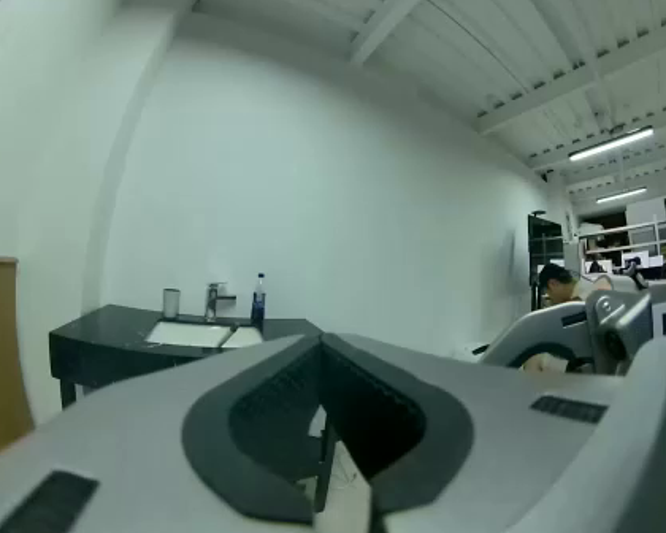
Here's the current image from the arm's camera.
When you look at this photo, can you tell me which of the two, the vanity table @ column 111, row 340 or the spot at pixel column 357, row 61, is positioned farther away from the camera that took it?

The spot at pixel column 357, row 61 is more distant.

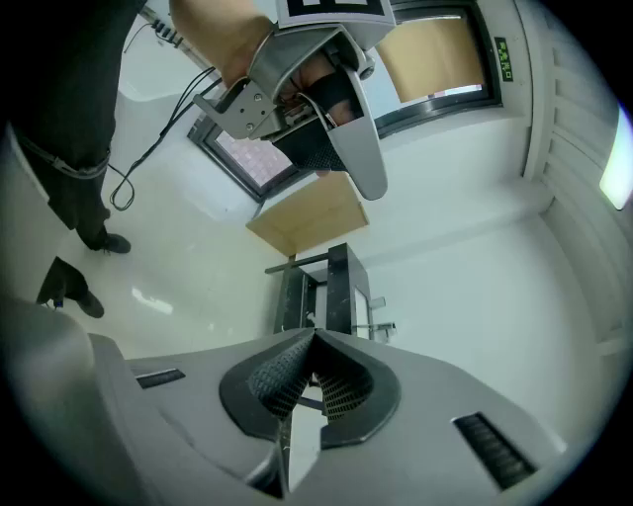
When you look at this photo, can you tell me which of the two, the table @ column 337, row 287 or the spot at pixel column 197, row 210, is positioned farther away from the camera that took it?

The spot at pixel column 197, row 210 is more distant.

